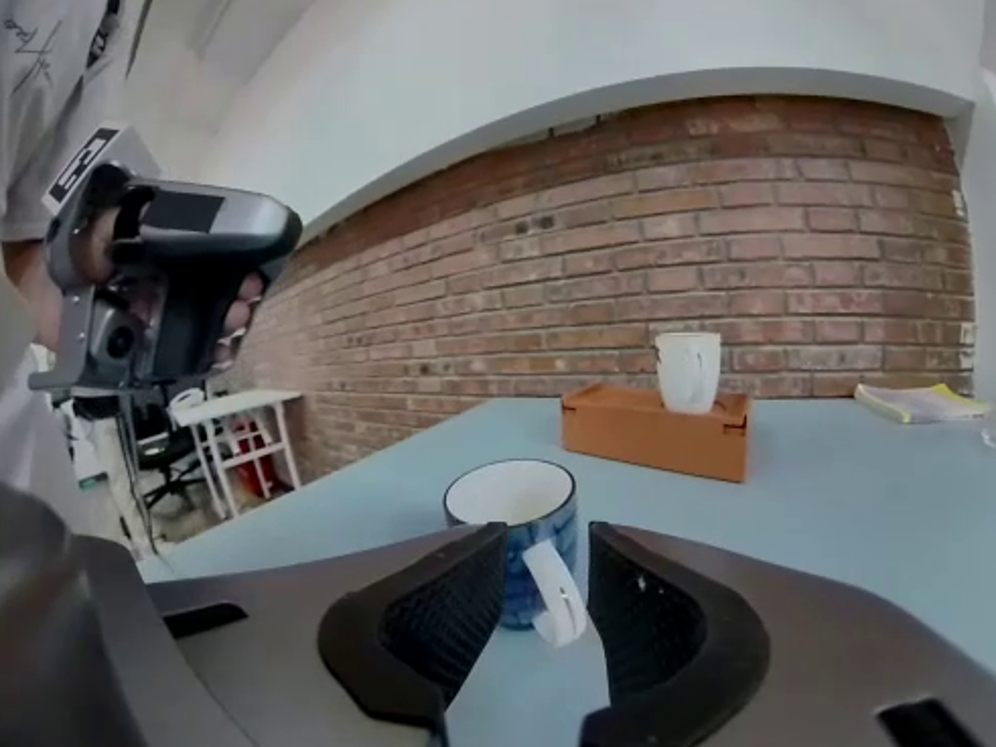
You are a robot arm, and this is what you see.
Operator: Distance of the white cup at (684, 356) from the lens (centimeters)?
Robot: 31.1 centimeters
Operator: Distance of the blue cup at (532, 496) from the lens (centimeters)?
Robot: 18.4 centimeters
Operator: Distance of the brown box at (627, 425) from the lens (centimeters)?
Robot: 36.3 centimeters
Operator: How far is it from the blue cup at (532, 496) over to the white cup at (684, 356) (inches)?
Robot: 9.0 inches
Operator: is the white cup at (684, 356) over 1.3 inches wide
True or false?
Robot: True
